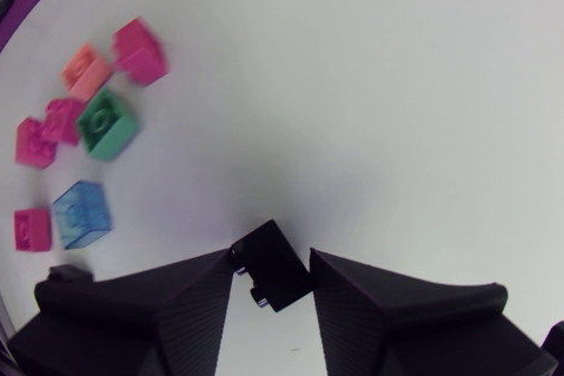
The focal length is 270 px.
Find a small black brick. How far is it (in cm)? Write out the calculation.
Position in the image: (276, 276)
Edge pixels: (248, 235), (292, 302)
Span in the image = √((292 - 248)² + (302 - 235)²) = 80 px
Actual span ≈ 3.1 cm
Depth = focal length · actual span / span in the image = 270 · 3.1 / 80 = 10.5 cm
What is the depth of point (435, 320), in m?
0.037
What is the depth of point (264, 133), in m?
0.137
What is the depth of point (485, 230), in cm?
11.7
